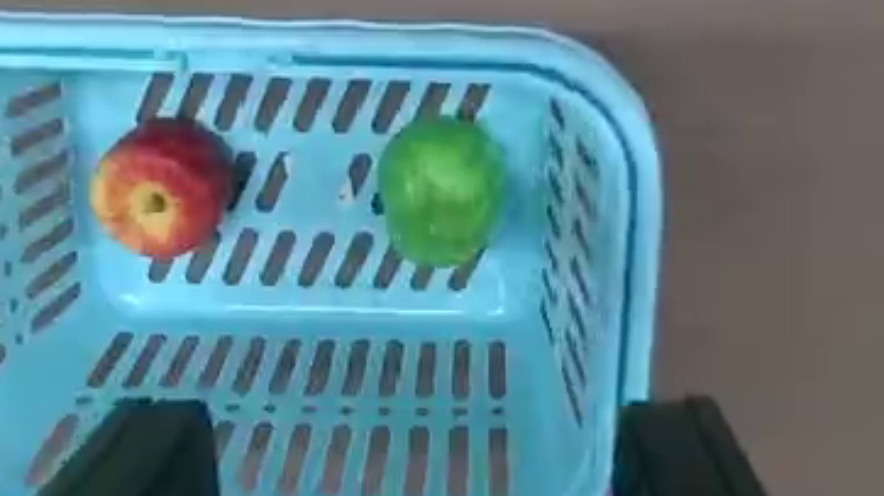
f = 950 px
Question: Camera distance of the green apple at x=440, y=189?
Answer: 18.1 inches.

Question: Set the gripper width for the green apple at x=440, y=189: how wide is it?
Answer: 2.6 inches.

Question: So how far away from us is the red apple at x=164, y=189 in this picture?
Answer: 18.6 inches.

